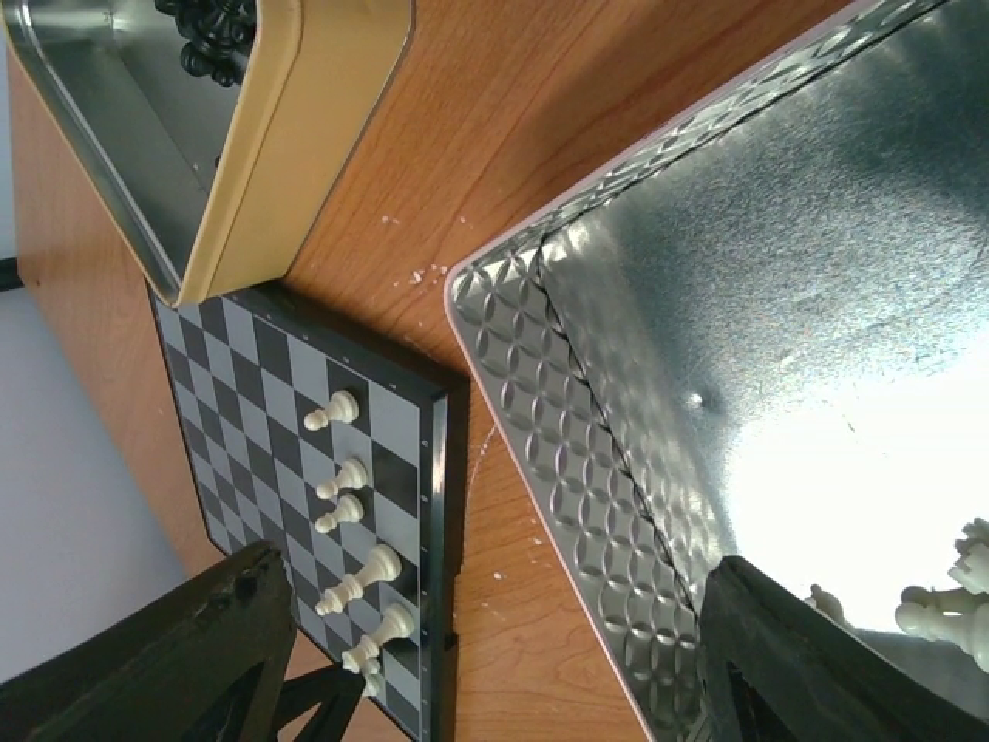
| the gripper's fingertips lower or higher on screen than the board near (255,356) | lower |
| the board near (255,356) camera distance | 33.7 cm |
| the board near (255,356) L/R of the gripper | left |
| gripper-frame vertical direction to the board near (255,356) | down |
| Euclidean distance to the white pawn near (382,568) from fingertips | 22.9 cm |
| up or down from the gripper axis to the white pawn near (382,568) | down |
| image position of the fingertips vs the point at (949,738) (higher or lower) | higher |
